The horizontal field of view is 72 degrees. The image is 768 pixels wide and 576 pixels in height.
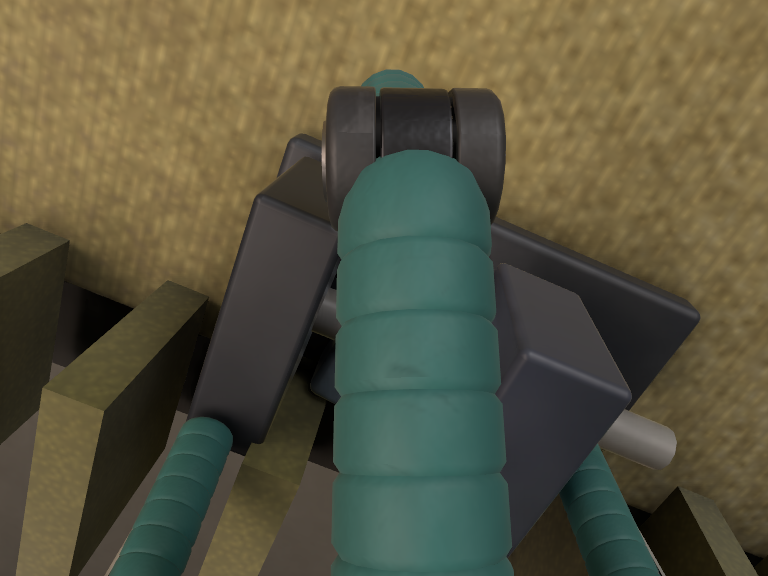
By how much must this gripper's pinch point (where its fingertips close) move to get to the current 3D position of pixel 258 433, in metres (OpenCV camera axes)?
(-0.034, 0.025, 0.012)

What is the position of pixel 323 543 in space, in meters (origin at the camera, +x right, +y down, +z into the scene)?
(-0.163, 0.690, 1.426)

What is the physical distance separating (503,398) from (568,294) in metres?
0.046

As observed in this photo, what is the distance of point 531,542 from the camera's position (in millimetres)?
193

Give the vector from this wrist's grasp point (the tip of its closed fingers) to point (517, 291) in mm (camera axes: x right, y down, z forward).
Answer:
(31, -14, -8)

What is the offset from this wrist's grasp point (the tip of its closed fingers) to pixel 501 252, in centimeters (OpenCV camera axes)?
(3.6, -2.5, 3.2)

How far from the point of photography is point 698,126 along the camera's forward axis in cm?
15.4

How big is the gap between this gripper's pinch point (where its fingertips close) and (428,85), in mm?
80

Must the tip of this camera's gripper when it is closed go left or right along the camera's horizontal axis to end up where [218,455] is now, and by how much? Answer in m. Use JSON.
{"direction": "left", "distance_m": 0.042}

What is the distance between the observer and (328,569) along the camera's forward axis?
4.815ft

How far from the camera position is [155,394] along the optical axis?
0.577 feet

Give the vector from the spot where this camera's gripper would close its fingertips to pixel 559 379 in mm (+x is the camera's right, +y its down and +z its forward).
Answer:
(33, 3, -31)

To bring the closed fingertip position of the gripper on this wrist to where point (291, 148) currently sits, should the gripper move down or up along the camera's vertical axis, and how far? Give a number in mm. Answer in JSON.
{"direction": "up", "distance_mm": 56}

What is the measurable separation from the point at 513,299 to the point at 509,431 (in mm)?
29

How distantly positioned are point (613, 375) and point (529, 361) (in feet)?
0.061

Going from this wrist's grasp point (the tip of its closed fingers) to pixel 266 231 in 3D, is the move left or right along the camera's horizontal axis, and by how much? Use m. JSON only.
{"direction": "left", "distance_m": 0.026}

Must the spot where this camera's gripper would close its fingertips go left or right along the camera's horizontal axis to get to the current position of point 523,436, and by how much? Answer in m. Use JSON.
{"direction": "right", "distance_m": 0.028}

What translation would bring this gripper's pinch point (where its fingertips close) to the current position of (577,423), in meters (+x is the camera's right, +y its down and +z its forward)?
(0.037, 0.012, -0.027)

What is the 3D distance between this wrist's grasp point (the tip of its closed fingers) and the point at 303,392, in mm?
50

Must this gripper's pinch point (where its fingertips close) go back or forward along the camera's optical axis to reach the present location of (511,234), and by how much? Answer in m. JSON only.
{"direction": "forward", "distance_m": 0.030}
